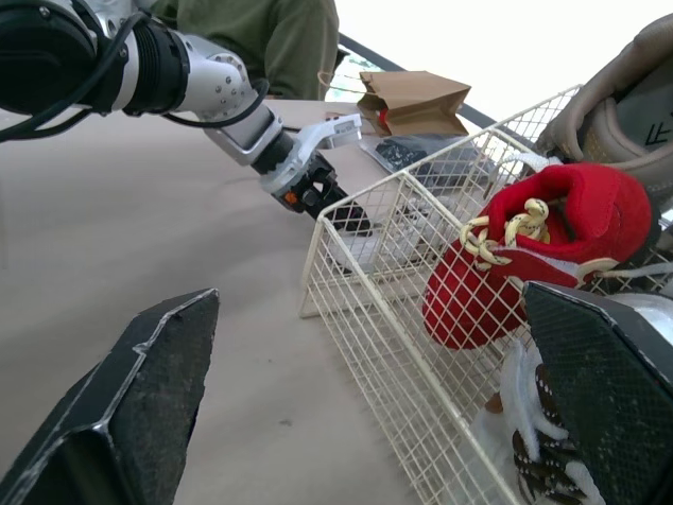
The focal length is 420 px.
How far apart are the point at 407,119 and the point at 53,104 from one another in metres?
0.564

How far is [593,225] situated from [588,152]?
81 millimetres

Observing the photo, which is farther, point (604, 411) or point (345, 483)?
point (345, 483)

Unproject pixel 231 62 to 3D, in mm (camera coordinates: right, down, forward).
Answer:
(-84, -153, 332)

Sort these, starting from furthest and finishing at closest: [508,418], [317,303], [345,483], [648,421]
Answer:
[317,303] > [345,483] > [508,418] > [648,421]

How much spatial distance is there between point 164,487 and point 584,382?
0.256 feet

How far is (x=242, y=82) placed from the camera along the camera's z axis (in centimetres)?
34.2

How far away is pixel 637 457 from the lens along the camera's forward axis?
6.5 centimetres

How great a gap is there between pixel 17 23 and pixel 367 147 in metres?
0.487

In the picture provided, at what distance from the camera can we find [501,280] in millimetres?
247

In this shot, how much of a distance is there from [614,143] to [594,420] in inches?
8.86

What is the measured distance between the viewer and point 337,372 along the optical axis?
1.061 ft

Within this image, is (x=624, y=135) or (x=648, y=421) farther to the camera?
(x=624, y=135)

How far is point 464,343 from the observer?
29.1cm

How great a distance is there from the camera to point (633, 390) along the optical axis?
0.065 m

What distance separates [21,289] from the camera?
1.018 feet

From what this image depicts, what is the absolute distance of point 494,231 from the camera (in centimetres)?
23.8

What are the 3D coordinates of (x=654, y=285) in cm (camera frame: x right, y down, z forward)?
(16.9, 1.8, 21.9)

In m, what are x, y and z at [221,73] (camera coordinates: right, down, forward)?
(-0.090, -0.139, 0.322)

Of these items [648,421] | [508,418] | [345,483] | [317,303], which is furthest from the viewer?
[317,303]

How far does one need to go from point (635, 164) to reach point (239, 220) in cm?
34.1

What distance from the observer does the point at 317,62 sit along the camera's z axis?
843 millimetres
